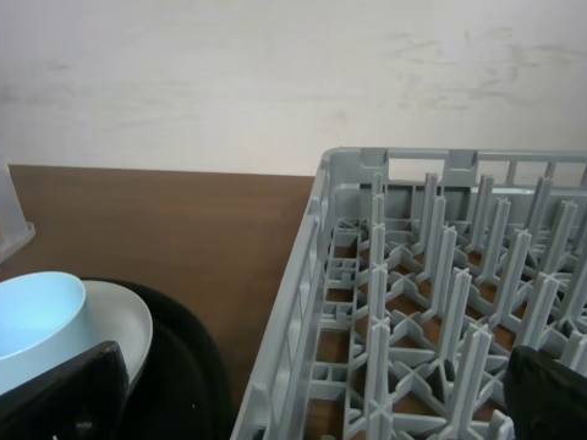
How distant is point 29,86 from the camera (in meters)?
0.67

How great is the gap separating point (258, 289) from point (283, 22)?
36.8 centimetres

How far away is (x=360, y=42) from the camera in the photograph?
533mm

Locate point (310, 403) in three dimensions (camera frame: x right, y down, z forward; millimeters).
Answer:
(12, 128, 275)

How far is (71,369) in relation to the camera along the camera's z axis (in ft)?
0.26

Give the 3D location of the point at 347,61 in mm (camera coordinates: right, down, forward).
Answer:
(77, -221, 549)

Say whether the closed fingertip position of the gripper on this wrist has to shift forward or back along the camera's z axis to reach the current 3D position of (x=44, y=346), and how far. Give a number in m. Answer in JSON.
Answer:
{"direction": "forward", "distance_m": 0.132}

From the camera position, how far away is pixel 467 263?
15.44 inches

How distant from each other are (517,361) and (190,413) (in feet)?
0.81

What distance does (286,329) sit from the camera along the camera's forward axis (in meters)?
0.21

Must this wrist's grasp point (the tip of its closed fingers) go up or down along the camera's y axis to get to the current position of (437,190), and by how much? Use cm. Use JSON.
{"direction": "up", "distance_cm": 6.8}

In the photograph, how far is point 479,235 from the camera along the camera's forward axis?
1.376ft

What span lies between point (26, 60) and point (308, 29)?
0.46 meters

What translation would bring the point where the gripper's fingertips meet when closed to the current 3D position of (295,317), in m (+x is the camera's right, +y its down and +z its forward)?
(-0.003, 0.022, 0.138)

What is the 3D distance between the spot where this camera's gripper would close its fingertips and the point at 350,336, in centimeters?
22.8

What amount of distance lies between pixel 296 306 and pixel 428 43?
0.44 m

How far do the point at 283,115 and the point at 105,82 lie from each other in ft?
0.95

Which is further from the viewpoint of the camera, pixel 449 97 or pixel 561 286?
pixel 449 97

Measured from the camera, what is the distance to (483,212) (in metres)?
0.41

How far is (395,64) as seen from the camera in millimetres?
536

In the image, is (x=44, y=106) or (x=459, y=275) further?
(x=44, y=106)

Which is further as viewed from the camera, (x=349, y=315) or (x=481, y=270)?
(x=481, y=270)

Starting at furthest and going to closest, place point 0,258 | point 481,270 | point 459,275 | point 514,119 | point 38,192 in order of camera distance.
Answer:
point 38,192 > point 514,119 > point 0,258 > point 481,270 > point 459,275

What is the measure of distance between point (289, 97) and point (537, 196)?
1.185 ft

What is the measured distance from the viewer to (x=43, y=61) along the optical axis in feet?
2.11

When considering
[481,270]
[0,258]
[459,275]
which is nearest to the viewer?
[459,275]

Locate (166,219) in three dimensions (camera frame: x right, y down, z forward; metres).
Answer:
(-0.169, -0.001, 0.541)
